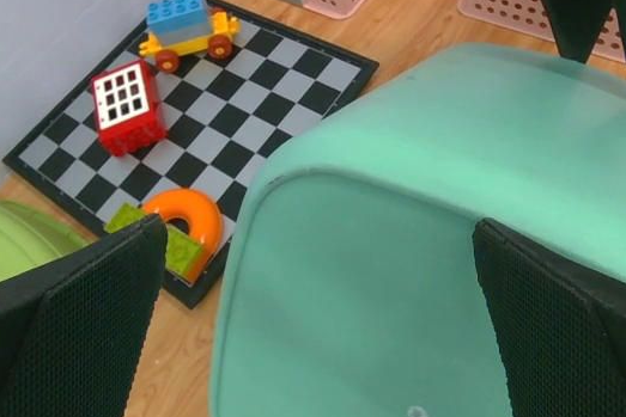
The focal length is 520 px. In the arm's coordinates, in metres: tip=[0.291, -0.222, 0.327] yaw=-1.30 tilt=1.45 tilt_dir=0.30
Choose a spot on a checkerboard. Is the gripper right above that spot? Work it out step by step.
Checkerboard: at (243, 102)
Going straight down, the gripper lands at: (340, 268)
Error right in the picture ≈ -0.154 m
Error up in the picture ≈ 0.296 m
Picture right, in the arm's axes = (cos(yaw), sin(yaw)) = (cos(-1.30), sin(-1.30)) = (0.267, -0.964)
Picture up, in the arm's axes = (-sin(yaw), cos(yaw)) = (0.964, 0.267)
Move = error right × picture right + error up × picture up = -0.154 × (0.267, -0.964) + 0.296 × (0.964, 0.267) = (0.244, 0.227) m
Goal = tip + move = (0.291, -0.222) + (0.244, 0.227) = (0.535, 0.005) m
Distance to move = √(0.244² + 0.227²) = 0.333 m
Lined up (within 0.02 m)? 0.333 ≥ 0.02, so no
